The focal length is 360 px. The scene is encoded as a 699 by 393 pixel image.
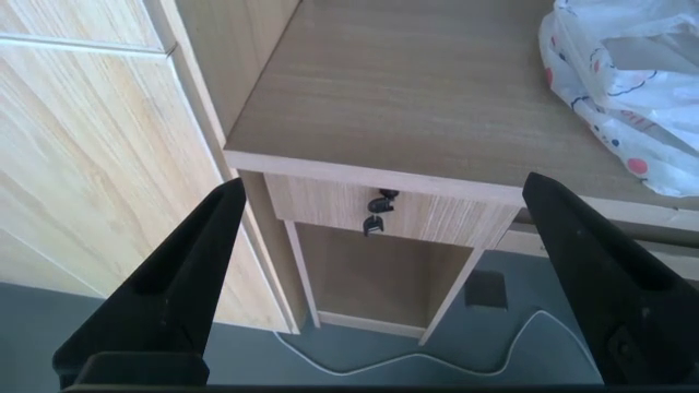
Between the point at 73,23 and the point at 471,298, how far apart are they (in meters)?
1.050

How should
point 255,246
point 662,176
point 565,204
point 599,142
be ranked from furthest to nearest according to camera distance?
point 255,246, point 599,142, point 662,176, point 565,204

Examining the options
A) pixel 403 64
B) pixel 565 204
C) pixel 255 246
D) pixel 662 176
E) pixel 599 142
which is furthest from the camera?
pixel 255 246

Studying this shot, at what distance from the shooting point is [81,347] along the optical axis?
7.0cm

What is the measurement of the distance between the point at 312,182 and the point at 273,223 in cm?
16.9

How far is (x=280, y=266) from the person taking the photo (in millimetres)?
648

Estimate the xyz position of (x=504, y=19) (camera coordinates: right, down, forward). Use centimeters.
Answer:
(22.8, -27.7, 53.2)

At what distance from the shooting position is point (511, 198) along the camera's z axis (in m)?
0.358

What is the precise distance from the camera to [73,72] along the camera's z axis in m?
0.306

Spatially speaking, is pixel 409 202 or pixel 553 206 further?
pixel 409 202

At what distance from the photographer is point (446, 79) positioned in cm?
44.7

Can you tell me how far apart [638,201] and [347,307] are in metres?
0.665

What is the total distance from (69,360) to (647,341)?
114 millimetres

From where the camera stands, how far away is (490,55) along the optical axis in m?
0.478

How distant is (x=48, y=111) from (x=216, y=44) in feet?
0.594

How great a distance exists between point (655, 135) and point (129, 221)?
2.057 feet

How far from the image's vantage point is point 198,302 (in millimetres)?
94

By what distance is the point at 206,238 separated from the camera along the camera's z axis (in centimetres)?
9.9

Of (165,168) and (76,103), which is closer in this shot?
(76,103)

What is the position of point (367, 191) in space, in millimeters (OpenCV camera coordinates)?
(20, -16, 413)

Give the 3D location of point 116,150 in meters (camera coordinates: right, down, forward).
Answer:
(-0.250, -0.060, 0.385)

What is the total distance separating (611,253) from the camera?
3.47 inches

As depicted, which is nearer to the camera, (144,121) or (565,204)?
(565,204)
